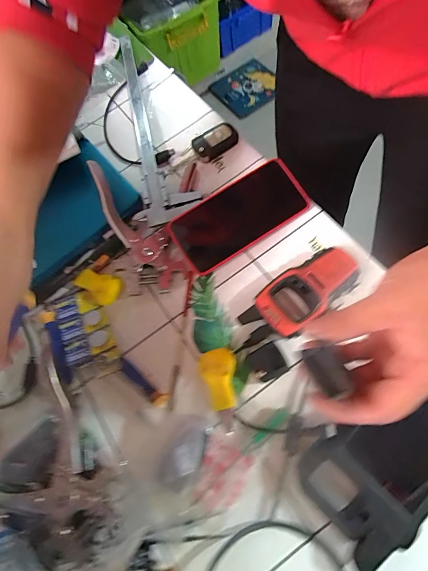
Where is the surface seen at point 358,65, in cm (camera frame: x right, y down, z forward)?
(13.6, -20.7, 29.8)

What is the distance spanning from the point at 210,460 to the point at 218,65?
1534 millimetres

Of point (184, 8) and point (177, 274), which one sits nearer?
point (177, 274)

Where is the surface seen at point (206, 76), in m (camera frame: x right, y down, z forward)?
(-0.032, -0.881, 1.337)

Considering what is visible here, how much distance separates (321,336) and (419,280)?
63 mm

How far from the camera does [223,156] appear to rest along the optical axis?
43.6 cm

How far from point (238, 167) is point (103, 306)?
0.25m

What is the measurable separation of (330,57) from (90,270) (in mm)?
338

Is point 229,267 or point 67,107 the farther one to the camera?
point 229,267

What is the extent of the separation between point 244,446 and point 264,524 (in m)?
0.06

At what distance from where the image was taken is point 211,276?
37.5 cm

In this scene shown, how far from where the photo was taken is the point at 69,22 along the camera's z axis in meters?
0.24

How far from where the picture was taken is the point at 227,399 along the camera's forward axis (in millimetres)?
307

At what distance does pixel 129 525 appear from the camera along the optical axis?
0.29 metres

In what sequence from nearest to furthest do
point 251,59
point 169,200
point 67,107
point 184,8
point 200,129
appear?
point 67,107, point 169,200, point 200,129, point 184,8, point 251,59

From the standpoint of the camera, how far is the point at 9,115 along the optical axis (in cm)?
23.4

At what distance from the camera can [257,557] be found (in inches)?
10.65

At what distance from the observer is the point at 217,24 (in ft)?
4.02

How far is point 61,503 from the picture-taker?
27.8cm

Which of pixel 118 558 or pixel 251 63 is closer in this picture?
pixel 118 558

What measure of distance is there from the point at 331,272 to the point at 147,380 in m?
0.23

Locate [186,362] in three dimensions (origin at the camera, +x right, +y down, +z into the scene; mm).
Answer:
(-30, 84, 344)

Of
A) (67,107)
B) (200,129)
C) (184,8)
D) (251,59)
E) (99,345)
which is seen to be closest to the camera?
(67,107)
